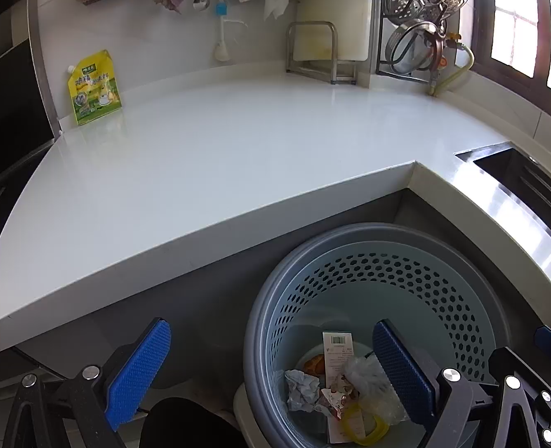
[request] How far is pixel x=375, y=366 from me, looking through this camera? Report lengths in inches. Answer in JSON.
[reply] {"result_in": 12.0}
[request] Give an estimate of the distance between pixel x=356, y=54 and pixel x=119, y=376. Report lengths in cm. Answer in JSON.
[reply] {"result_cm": 62.9}
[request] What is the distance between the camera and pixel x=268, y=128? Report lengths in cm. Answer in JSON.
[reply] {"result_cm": 29.6}
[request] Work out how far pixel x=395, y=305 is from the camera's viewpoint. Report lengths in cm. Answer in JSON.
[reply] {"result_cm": 31.5}
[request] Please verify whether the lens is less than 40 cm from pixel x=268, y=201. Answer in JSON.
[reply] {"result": true}
